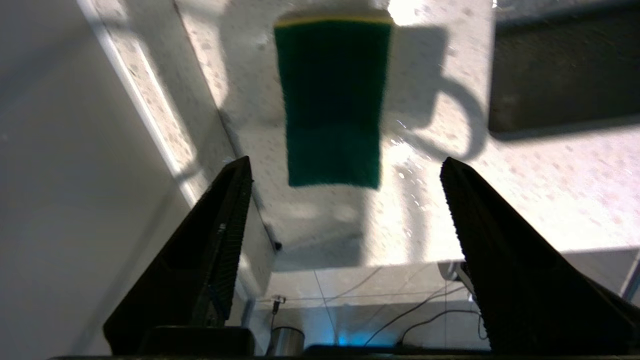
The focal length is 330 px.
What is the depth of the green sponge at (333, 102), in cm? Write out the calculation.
True span ≈ 5.7 cm
Edge pixels: (283, 101), (381, 104)
Span in the image = √((381 - 283)² + (104 - 101)²) = 98 px
Distance from the camera = focal length · true span / span in the image = 330 · 5.7 / 98 = 19.2 cm
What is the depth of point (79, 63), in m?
0.130
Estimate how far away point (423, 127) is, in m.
0.197
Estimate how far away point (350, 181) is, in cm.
21.1
